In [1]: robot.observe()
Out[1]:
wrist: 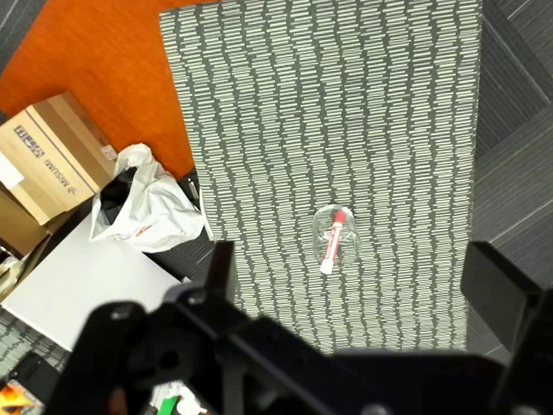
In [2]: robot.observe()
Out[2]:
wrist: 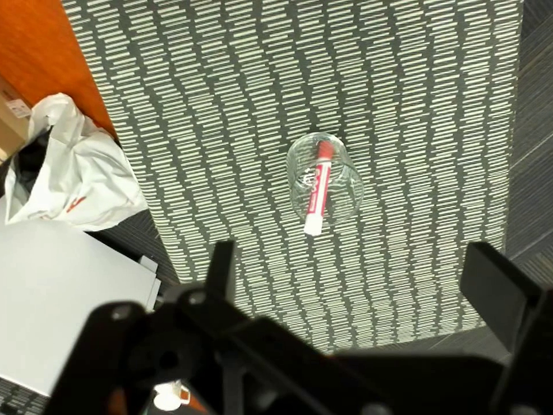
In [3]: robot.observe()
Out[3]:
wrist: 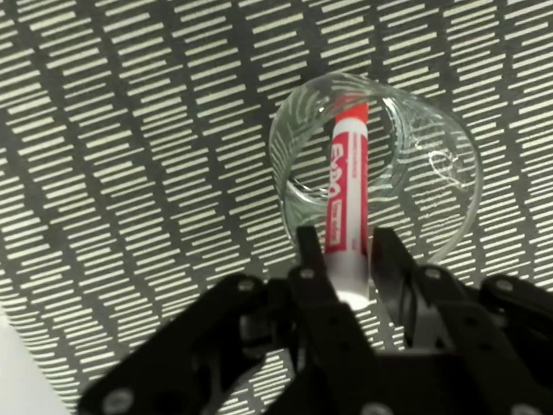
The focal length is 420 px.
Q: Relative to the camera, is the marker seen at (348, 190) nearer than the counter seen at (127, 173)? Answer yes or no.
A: yes
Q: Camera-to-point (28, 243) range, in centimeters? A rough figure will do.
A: 25
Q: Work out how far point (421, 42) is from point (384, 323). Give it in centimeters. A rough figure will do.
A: 18
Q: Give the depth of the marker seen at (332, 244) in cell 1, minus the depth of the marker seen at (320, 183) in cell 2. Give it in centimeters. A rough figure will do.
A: 29
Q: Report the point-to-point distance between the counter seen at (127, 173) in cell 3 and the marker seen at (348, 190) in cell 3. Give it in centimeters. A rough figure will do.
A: 13
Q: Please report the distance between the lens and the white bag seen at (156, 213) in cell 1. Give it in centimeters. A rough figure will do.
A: 124
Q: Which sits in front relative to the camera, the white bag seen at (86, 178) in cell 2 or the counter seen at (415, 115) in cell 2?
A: counter
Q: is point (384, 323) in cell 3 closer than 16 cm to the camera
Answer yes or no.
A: no
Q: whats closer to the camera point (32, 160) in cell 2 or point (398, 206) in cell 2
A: point (398, 206) in cell 2
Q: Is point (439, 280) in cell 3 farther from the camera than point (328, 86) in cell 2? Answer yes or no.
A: no
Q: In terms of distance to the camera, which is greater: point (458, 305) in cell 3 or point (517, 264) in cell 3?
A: point (517, 264) in cell 3
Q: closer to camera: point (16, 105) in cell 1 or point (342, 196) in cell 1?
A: point (342, 196) in cell 1
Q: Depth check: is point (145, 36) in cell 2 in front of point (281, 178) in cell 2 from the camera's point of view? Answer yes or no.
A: yes
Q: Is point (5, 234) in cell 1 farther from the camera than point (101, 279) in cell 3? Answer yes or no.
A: yes
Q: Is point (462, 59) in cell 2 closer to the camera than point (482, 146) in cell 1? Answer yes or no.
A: yes
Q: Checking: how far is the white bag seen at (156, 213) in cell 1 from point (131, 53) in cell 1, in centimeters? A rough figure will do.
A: 46
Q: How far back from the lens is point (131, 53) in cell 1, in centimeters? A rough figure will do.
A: 119
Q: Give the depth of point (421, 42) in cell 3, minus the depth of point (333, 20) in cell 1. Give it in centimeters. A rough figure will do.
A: -40
